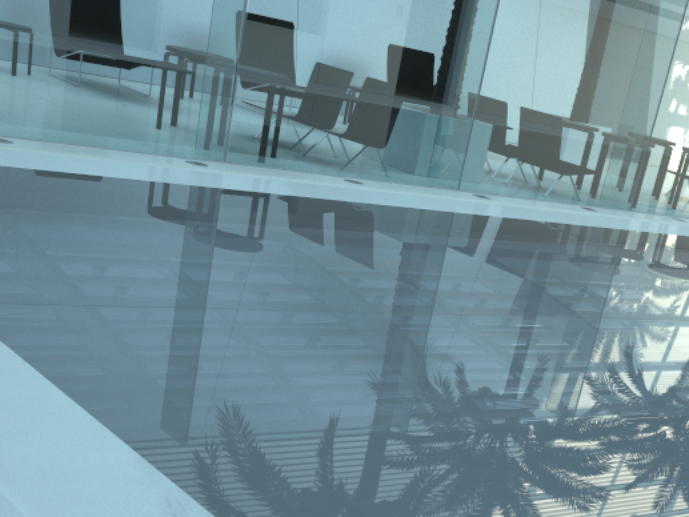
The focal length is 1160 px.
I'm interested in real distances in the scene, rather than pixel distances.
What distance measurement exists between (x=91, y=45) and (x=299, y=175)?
2.17m

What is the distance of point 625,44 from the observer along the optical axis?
13604mm

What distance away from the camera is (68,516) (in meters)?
3.32

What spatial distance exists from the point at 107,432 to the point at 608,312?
15.8ft

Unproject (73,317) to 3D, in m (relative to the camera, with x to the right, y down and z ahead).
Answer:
(-1.21, 0.27, 5.41)

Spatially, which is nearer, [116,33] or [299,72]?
[116,33]

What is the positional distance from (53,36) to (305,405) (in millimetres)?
5908

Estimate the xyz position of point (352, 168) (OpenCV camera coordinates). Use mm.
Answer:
(89, -836, 11853)

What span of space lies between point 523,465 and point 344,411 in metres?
0.78

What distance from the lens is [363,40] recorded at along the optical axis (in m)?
11.6

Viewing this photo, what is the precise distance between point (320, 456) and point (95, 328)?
4.96 feet

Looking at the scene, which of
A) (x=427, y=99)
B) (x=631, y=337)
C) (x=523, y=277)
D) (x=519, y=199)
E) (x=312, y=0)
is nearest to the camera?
(x=631, y=337)

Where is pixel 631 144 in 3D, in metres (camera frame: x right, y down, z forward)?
(3.36, -1.31, 14.11)

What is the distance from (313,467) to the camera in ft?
13.5

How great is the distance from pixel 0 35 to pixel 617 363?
18.1 feet

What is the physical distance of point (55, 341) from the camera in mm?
5006

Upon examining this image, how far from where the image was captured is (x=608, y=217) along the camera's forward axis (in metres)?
13.5

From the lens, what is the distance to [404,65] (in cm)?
1191

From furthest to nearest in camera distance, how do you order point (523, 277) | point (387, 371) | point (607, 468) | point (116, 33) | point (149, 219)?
point (116, 33), point (523, 277), point (149, 219), point (387, 371), point (607, 468)

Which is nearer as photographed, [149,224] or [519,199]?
[149,224]

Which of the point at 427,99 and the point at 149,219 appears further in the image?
the point at 427,99

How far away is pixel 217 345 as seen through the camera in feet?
17.8

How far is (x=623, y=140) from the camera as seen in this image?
552 inches
